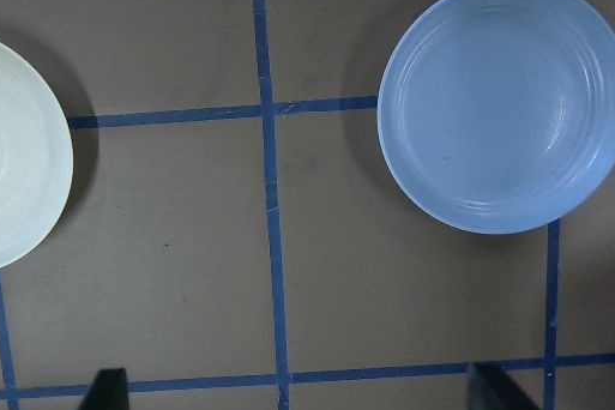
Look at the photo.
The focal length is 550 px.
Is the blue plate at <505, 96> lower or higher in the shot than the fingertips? Higher.
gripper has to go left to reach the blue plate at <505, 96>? No.
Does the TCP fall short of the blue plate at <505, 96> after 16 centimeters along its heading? Yes.
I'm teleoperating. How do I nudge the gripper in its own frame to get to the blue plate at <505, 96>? Right: 19.5 centimeters / up: 9.7 centimeters / forward: 30.7 centimeters.
